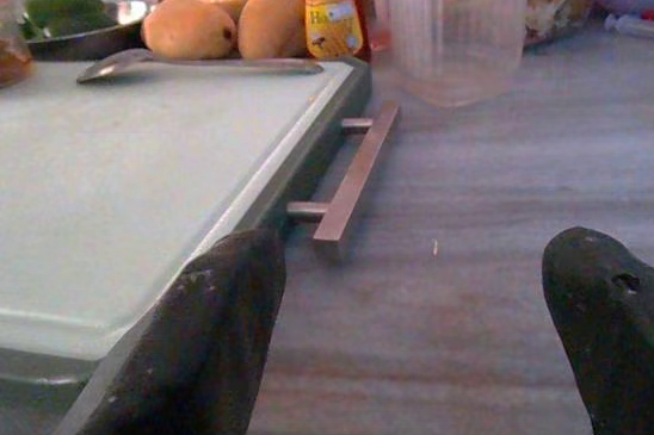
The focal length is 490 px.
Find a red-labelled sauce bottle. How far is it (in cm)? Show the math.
Position in the image: (332, 7)
Endpoints: (305, 4), (362, 0)
Size in pixels = √((362 − 305)² + (4 − 0)²) = 57 px
True size ≈ 4.3 cm
Distance = focal length × true size / size in pixels = 490 × 4.3 / 57 = 37.0 cm
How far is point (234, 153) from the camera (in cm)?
23.9
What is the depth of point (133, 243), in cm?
18.1
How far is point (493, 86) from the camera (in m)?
0.32
